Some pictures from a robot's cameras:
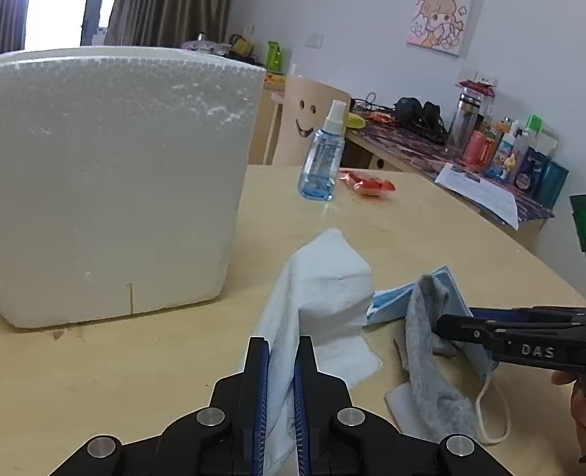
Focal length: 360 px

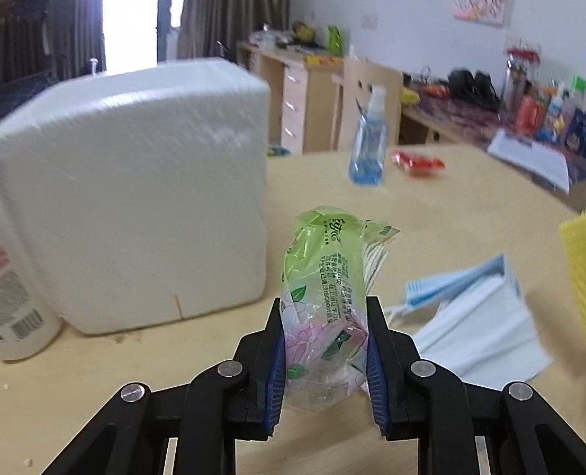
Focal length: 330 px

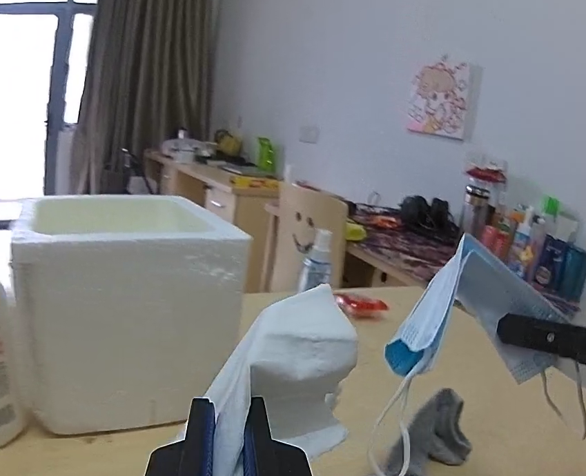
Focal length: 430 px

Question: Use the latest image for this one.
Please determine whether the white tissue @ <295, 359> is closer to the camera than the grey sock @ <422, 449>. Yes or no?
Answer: yes

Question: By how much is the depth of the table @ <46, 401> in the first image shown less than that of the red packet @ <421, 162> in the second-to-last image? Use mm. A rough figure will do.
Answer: 303 millimeters

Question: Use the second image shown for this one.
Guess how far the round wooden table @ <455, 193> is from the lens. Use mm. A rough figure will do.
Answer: 420 millimeters

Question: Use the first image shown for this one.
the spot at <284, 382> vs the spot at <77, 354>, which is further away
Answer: the spot at <77, 354>

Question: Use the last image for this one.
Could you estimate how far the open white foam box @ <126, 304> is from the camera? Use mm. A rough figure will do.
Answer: 271 millimeters

